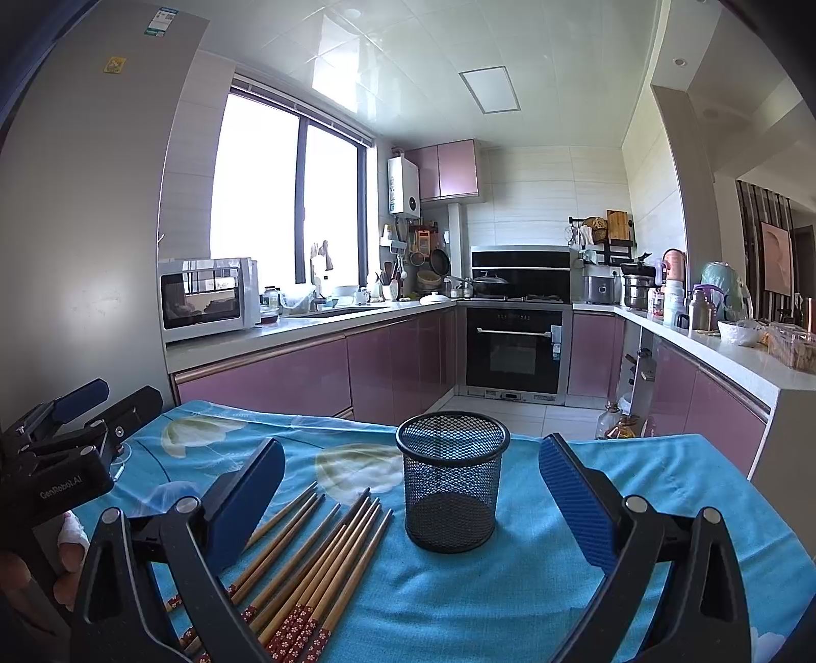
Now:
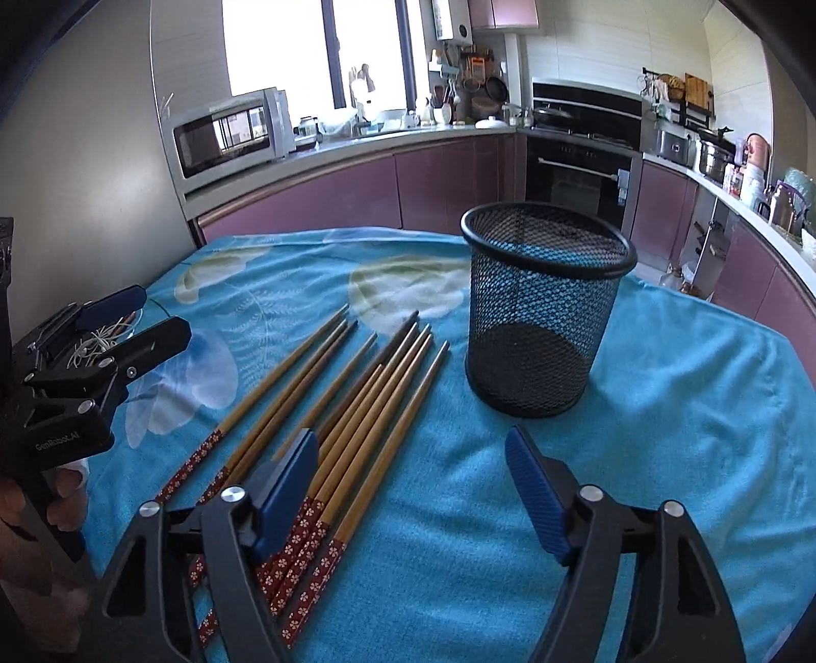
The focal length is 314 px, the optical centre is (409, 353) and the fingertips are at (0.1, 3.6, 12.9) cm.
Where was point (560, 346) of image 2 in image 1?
[471, 504]
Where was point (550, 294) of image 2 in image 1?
[458, 474]
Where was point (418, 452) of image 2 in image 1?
[375, 578]
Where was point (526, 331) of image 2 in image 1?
[446, 498]
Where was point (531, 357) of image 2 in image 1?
[450, 515]
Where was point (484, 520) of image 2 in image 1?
[424, 614]
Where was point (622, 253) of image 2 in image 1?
[501, 440]
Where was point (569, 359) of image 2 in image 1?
[478, 512]
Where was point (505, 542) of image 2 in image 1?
[440, 625]
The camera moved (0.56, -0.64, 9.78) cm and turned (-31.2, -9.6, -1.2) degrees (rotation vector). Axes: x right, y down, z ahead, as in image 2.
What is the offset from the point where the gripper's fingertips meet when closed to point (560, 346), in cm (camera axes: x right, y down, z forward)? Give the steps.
Same point in image 1: (471, 504)
Lens distortion: too large to triangulate
Depth ≈ 13.8 cm
Right of the camera ≈ 7.2 cm
Down from the camera ≈ -0.3 cm
Offset = (right, down, depth) - fingertips = (7.2, -0.3, 13.8) - (0.1, 3.6, 12.9) = (7.1, -3.9, 0.9) cm
Would closing now pinch that exact spot? no
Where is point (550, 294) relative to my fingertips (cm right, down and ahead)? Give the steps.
Same point in image 1: (458, 474)
Lens distortion: too large to triangulate
Depth ≈ 11.9 cm
Right of the camera ≈ 5.8 cm
Down from the camera ≈ -2.5 cm
Offset = (right, down, depth) - fingertips = (5.8, -2.5, 11.9) - (0.1, 3.6, 12.9) = (5.7, -6.1, -1.0) cm
Would closing now pinch that exact spot? no
